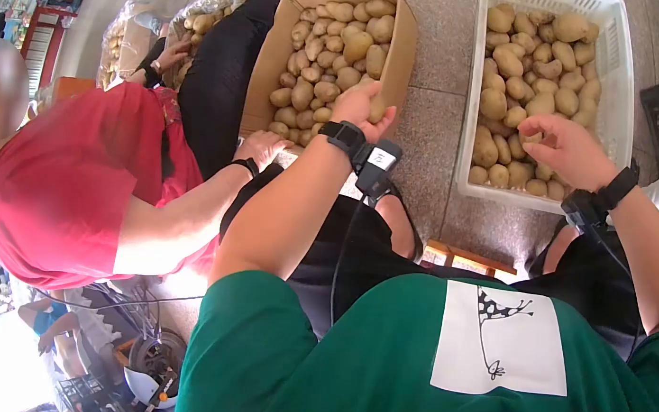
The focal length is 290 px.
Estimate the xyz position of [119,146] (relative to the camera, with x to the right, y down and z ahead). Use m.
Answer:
(-0.318, -0.085, 0.344)

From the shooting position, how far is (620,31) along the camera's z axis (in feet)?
0.831

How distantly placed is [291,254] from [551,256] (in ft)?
1.852

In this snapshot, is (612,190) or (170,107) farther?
(170,107)

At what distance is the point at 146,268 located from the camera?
1.123 feet

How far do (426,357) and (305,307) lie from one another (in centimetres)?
19.9

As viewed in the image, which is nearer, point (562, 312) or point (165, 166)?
point (562, 312)

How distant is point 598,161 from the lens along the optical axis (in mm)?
215

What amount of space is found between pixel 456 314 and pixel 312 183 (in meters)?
0.206

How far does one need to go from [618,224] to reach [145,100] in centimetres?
72.3

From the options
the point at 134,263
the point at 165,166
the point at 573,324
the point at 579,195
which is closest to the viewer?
the point at 573,324

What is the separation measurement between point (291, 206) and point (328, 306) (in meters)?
0.149

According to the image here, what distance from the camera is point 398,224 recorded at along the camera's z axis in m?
0.627

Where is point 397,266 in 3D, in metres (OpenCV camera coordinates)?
(0.113, 0.103, 0.476)

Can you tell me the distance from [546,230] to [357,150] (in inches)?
23.15

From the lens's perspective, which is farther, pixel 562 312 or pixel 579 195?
pixel 579 195

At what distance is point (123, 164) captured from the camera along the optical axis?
0.342 meters

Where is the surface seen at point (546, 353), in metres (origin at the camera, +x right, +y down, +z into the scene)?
(0.180, 0.131, 0.174)

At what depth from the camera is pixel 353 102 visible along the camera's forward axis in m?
0.364

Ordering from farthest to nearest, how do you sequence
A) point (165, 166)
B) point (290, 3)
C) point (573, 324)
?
1. point (290, 3)
2. point (165, 166)
3. point (573, 324)

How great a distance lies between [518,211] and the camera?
607 mm

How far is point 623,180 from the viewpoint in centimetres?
18.6

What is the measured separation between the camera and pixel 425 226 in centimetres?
69.4
